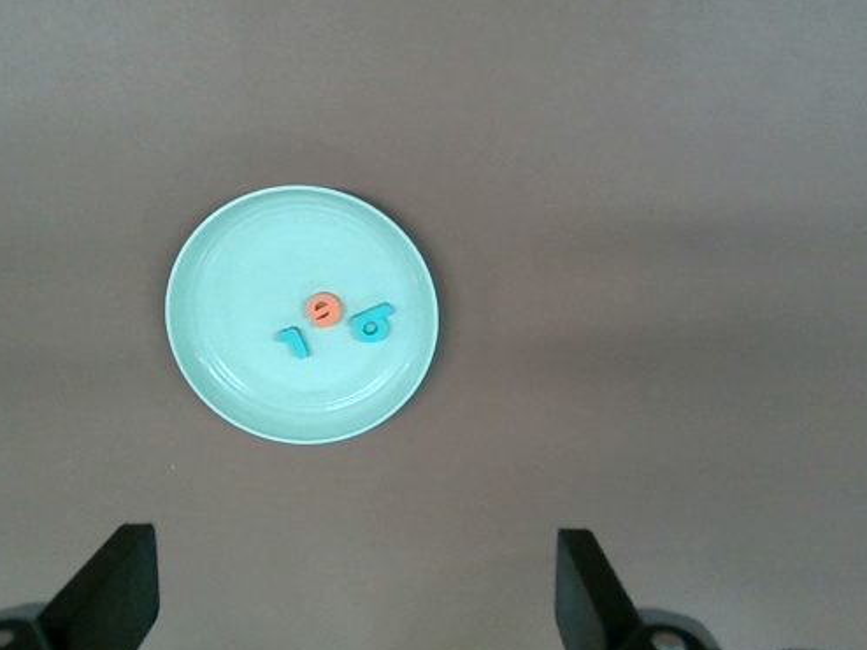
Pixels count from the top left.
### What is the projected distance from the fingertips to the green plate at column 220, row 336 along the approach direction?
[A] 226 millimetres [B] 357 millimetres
[B] 357 millimetres

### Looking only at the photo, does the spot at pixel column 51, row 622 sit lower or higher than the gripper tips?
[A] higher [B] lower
[B] lower

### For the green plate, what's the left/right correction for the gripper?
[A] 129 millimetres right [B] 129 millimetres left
[B] 129 millimetres left

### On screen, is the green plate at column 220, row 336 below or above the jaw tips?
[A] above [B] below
[A] above

